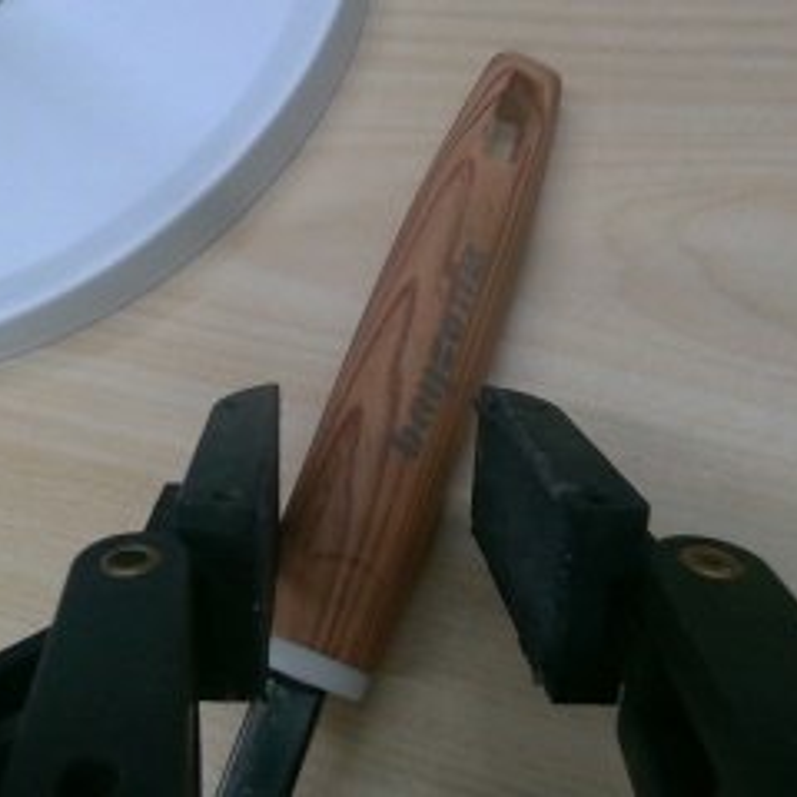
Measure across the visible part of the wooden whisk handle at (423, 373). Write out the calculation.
Actual size ≈ 2.3 cm
Edges: (349, 346), (477, 394)
Apparent size = √((477 − 349)² + (394 − 346)²) = 137 px
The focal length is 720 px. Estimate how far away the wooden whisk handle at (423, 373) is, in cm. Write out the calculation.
Depth = focal length × actual size / apparent size = 720 × 2.3 / 137 = 12.1 cm
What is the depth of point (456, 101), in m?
0.15
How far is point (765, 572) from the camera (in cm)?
6.7
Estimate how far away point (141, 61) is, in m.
0.17
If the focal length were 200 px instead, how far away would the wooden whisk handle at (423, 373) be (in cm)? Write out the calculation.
Depth = focal length × actual size / apparent size = 200 × 2.3 / 137 = 3.4 cm
